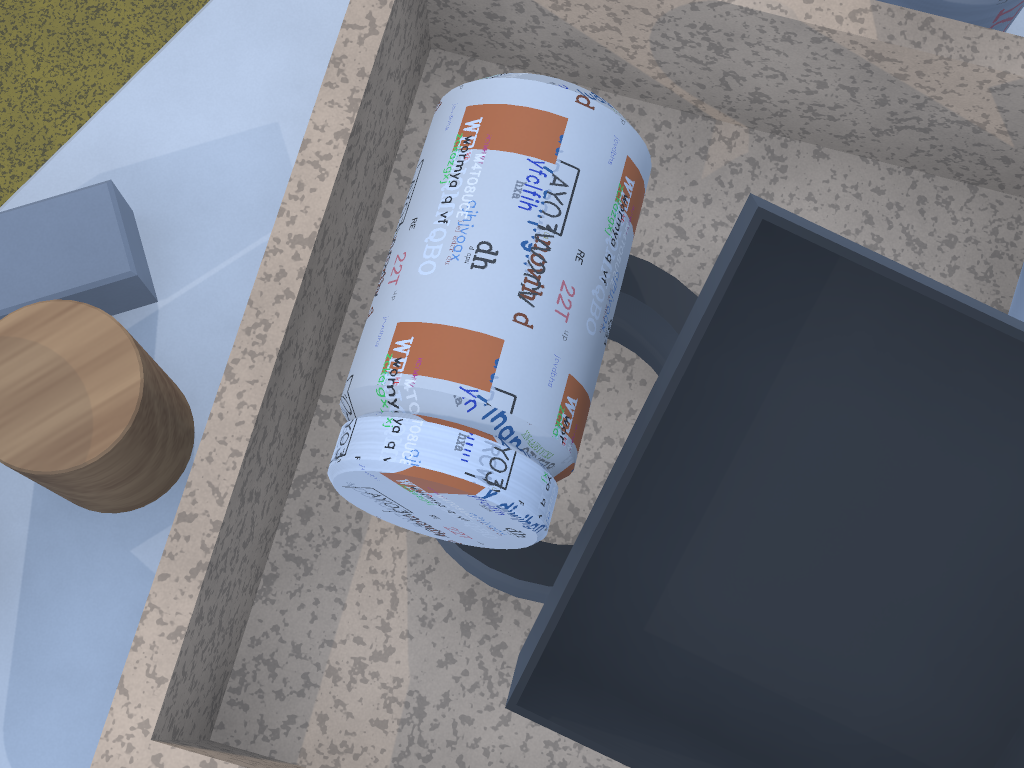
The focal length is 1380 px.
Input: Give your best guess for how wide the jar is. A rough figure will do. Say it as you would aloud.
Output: Six centimetres.
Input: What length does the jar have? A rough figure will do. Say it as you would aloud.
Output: Twelve centimetres.
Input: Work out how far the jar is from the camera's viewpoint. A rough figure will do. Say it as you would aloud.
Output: Thirty-three centimetres.
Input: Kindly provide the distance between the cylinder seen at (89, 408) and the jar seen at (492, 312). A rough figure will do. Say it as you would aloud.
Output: Twelve centimetres.
